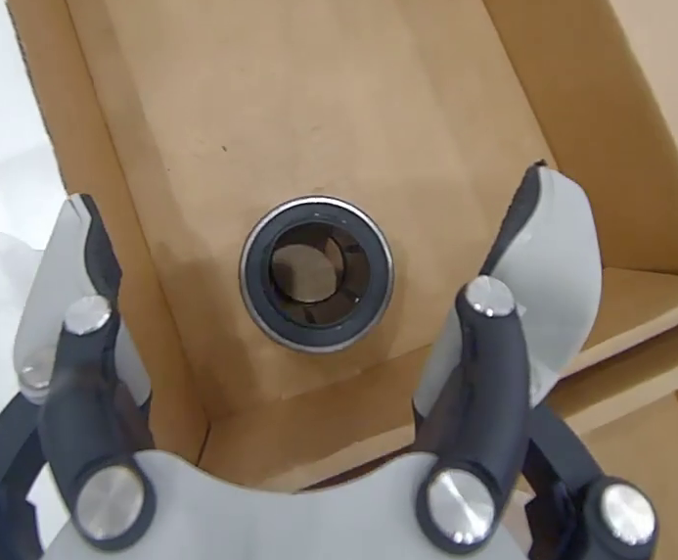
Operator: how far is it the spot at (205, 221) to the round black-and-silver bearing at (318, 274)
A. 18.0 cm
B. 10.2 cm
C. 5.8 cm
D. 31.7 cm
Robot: C
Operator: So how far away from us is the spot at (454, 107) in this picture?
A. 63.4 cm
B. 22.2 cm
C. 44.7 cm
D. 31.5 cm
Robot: B
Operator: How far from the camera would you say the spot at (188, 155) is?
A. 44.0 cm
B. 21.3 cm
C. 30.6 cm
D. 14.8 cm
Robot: B
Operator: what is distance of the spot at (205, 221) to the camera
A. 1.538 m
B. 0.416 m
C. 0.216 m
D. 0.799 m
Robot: C
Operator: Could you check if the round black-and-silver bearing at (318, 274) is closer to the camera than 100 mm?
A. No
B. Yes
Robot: A
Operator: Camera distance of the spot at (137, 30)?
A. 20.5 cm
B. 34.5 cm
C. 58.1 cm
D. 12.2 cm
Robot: A
